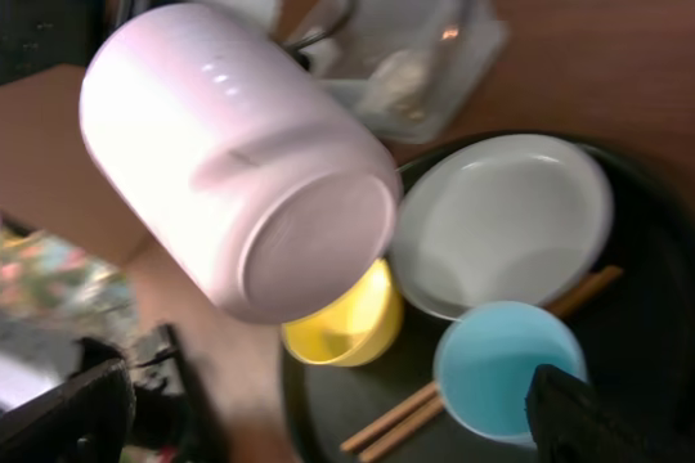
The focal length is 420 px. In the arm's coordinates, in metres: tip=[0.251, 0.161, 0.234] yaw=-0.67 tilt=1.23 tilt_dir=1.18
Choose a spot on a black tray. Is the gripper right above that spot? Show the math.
Black tray: pixel (648, 328)
Where the gripper would land: below the image
Gap right in the image ≈ 0.073 m
Gap up in the image ≈ 0.093 m
Image right, in the arm's axes = (cos(yaw), sin(yaw)) = (cos(-0.67), sin(-0.67)) = (0.784, -0.621)
Image up, in the arm's axes = (-sin(yaw), cos(yaw)) = (0.621, 0.784)
Move = gap right × image right + gap up × image up = 0.073 × (0.784, -0.621) + 0.093 × (0.621, 0.784) = (0.115, 0.028) m
Target = tip + move = (0.251, 0.161) + (0.115, 0.028) = (0.366, 0.189) m
Distance to move = √(0.115² + 0.028²) = 0.118 m
Lined up (within 0.02 m)? 0.118 ≥ 0.02, so no
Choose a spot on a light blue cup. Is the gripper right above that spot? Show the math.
Light blue cup: pixel (507, 336)
Where the gripper would land: below the image
Gap right in the image ≈ 0.001 m
Gap up in the image ≈ 0.086 m
Image right, in the arm's axes = (cos(yaw), sin(yaw)) = (cos(-0.67), sin(-0.67)) = (0.784, -0.621)
Image up, in the arm's axes = (-sin(yaw), cos(yaw)) = (0.621, 0.784)
Move = gap right × image right + gap up × image up = 0.001 × (0.784, -0.621) + 0.086 × (0.621, 0.784) = (0.054, 0.067) m
Target = tip + move = (0.251, 0.161) + (0.054, 0.067) = (0.305, 0.228) m
Distance to move = √(0.054² + 0.067²) = 0.086 m
Lined up (within 0.02 m)? 0.086 ≥ 0.02, so no
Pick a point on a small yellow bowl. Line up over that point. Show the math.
Small yellow bowl: pixel (345, 335)
Where the gripper would land: below the image
Gap right in the image ≈ -0.166 m
Gap up in the image ≈ 0.161 m
Image right, in the arm's axes = (cos(yaw), sin(yaw)) = (cos(-0.67), sin(-0.67)) = (0.784, -0.621)
Image up, in the arm's axes = (-sin(yaw), cos(yaw)) = (0.621, 0.784)
Move = gap right × image right + gap up × image up = -0.166 × (0.784, -0.621) + 0.161 × (0.621, 0.784) = (-0.030, 0.229) m
Target = tip + move = (0.251, 0.161) + (-0.030, 0.229) = (0.221, 0.390) m
Distance to move = √((-0.030)² + 0.229²) = 0.231 m
Lined up before the move (within 0.02 m)? 0.231 ≥ 0.02, so no
